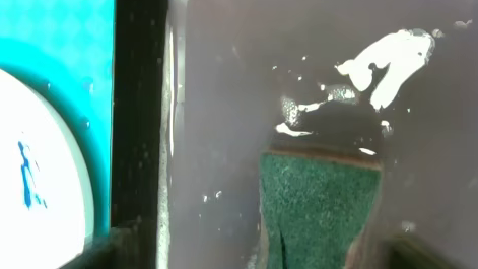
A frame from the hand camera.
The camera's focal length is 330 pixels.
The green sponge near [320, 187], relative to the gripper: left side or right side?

right

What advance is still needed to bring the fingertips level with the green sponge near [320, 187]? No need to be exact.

around 5 cm

